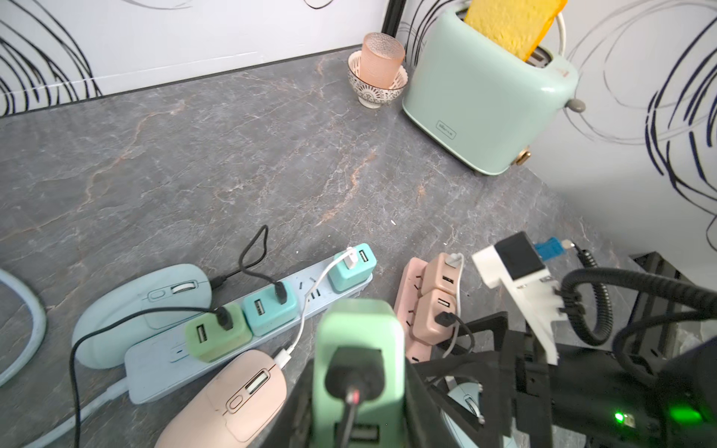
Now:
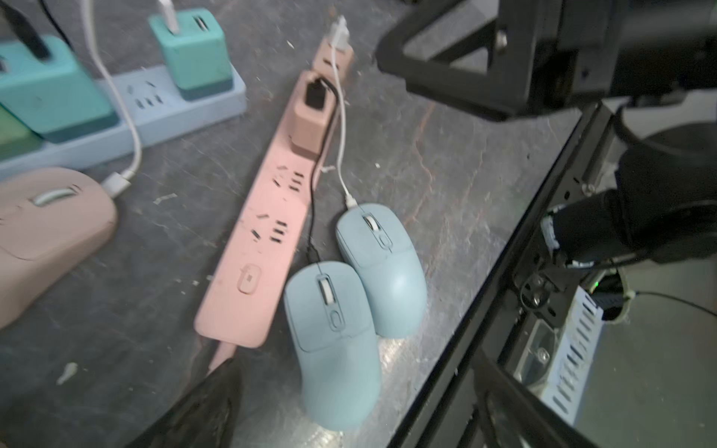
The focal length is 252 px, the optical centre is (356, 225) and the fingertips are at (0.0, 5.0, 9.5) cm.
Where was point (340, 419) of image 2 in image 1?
out of view
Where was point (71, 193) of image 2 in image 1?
[266, 378]
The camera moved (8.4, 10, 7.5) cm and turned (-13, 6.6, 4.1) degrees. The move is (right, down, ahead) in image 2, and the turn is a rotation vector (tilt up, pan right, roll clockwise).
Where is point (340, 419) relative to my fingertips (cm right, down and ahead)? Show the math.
Same point in image 1: out of view, so can't triangulate
Depth: about 16.3 cm
Right of the camera: about -1.1 cm
Down from the camera: about 11.8 cm
From the fingertips = (right, down, depth) - fingertips = (-1.1, 11.8, 16.3) - (0.0, 5.0, 9.5) = (-1.1, 6.8, 6.8) cm
Between the fingers? no
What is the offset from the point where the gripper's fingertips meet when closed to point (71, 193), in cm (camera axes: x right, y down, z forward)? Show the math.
Same point in image 1: (266, 378)
Lens distortion: small
Corrected for the turn = (266, 378) rotated by (13, -6.6, -4.1) degrees = (252, 319)
Parallax in x = 252 - 71 = 181 px
Pixels from centre = 252 - 356 = -104 px
Depth = (focal length * move right - pixels from centre * move ahead) / parallax = (252 * 8.4 - (-104) * 7.5) / 181 = (2116.8 - (-780)) / 181 = 2896.8 / 181 = 16.0 cm
Right of the camera = (x - centre x) * depth / focal length = (71 - 356) * 16.0 / 252 = -18.1 cm
Down from the camera = (y - centre y) * depth / focal length = (193 - 225) * 16.0 / 252 = -2.0 cm
From the fingertips = (right, down, depth) - fingertips = (-18.1, -2.0, 16.0) - (0.0, 5.0, 9.5) = (-18.1, -7.0, 6.5) cm
Between the fingers? no
